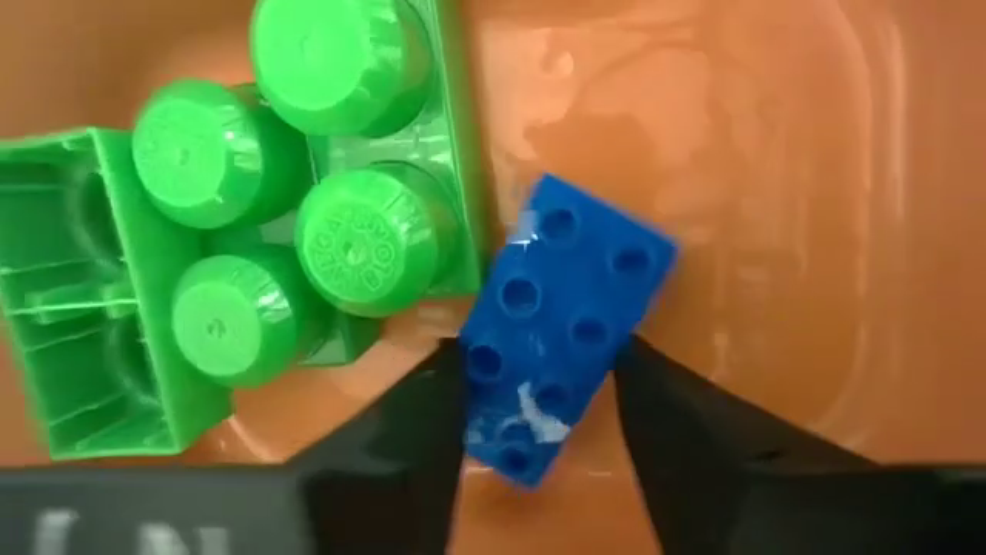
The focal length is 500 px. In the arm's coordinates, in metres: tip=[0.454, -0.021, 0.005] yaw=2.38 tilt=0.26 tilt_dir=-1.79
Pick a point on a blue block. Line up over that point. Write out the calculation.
Blue block: pixel (558, 333)
Where the gripper would land: (543, 369)
Error right in the image ≈ 0.004 m
Error up in the image ≈ 0.012 m
Image right, in the arm's axes = (cos(yaw), sin(yaw)) = (cos(2.38), sin(2.38)) = (-0.724, 0.690)
Image up, in the arm's axes = (-sin(yaw), cos(yaw)) = (-0.690, -0.724)
Move = error right × image right + error up × image up = 0.004 × (-0.724, 0.690) + 0.012 × (-0.690, -0.724) = (-0.011, -0.006) m
Goal = tip + move = (0.454, -0.021) + (-0.011, -0.006) = (0.443, -0.027) m
Length of the move = √((-0.011)² + (-0.006)²) = 0.013 m
Lined up to begin with (within 0.02 m)? 0.013 < 0.02, so yes
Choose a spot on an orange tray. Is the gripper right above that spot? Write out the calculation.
Orange tray: pixel (740, 184)
Where the gripper would land: (543, 369)
Error right in the image ≈ 0.038 m
Error up in the image ≈ 0.039 m
Image right, in the arm's axes = (cos(yaw), sin(yaw)) = (cos(2.38), sin(2.38)) = (-0.724, 0.690)
Image up, in the arm's axes = (-sin(yaw), cos(yaw)) = (-0.690, -0.724)
Move = error right × image right + error up × image up = 0.038 × (-0.724, 0.690) + 0.039 × (-0.690, -0.724) = (-0.054, -0.002) m
Goal = tip + move = (0.454, -0.021) + (-0.054, -0.002) = (0.400, -0.023) m
Length of the move = √((-0.054)² + (-0.002)²) = 0.054 m
Lined up (within 0.02 m)? 0.054 ≥ 0.02, so no
